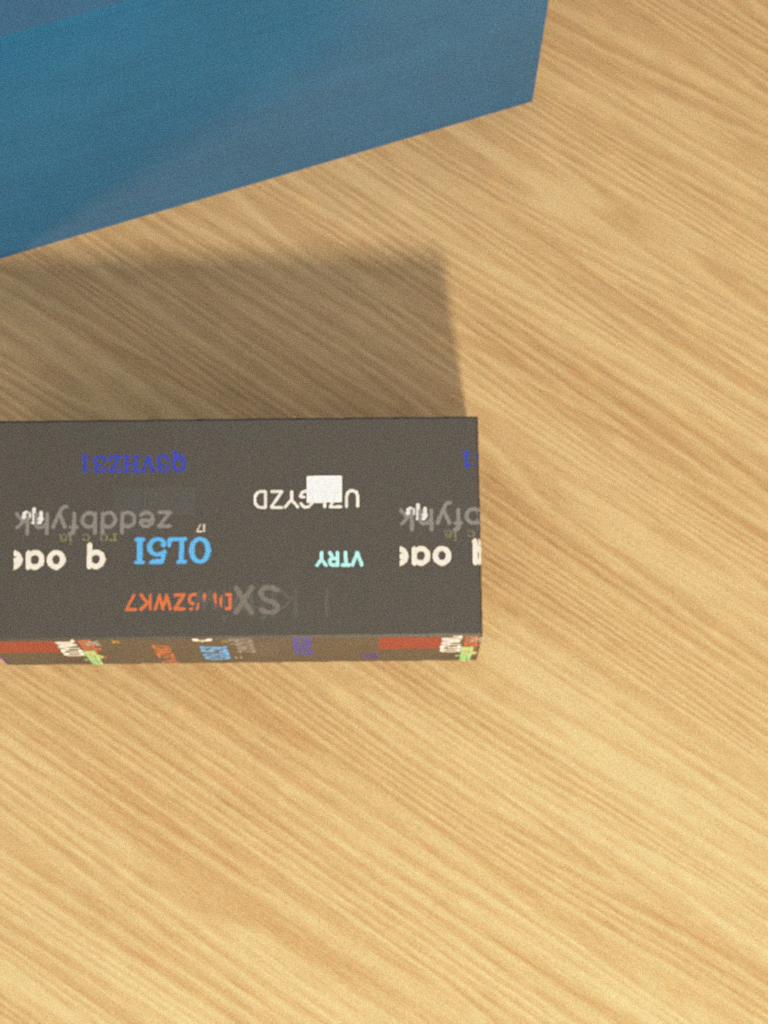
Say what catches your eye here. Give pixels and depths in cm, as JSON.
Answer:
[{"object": "box", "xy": [240, 540], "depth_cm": 76.3}]

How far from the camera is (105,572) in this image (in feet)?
2.49

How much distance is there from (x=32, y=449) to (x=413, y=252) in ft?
0.55

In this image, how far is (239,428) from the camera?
0.77 m

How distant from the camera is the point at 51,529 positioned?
76.4cm

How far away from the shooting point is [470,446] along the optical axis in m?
0.77

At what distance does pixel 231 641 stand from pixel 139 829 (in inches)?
3.22

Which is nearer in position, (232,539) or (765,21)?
(232,539)

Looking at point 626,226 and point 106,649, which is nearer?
point 106,649

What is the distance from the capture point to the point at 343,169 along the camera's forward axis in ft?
2.78

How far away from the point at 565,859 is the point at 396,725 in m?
0.08

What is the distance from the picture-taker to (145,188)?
819 mm

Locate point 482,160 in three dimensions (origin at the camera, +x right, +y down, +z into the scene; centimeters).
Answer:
(3.8, -13.5, 84.9)

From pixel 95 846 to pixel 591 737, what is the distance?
181 mm

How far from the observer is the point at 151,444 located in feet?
2.53

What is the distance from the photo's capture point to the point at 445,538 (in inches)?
30.05

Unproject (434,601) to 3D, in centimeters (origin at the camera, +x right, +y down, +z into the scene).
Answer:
(1.7, 3.1, 75.8)
